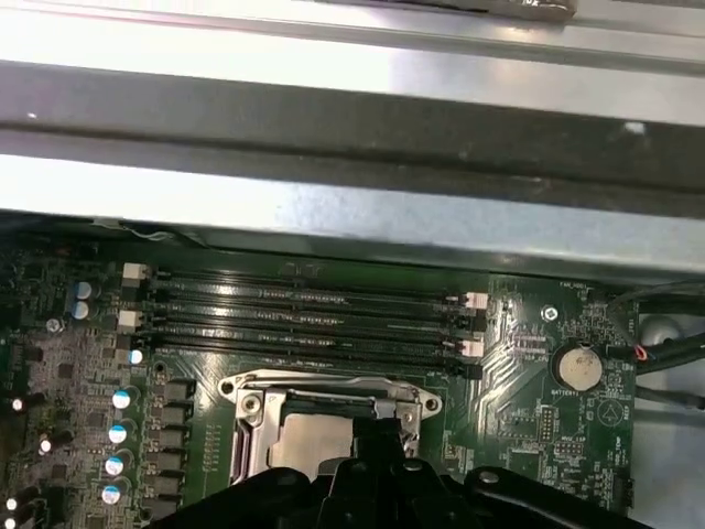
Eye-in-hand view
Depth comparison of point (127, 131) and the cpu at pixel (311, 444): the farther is the cpu at pixel (311, 444).
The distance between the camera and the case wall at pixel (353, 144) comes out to 2.1 inches.
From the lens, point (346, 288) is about 7.9 inches away.
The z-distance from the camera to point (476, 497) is 4.2 inches.
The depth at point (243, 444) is 7.6 inches.
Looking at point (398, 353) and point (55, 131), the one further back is point (398, 353).
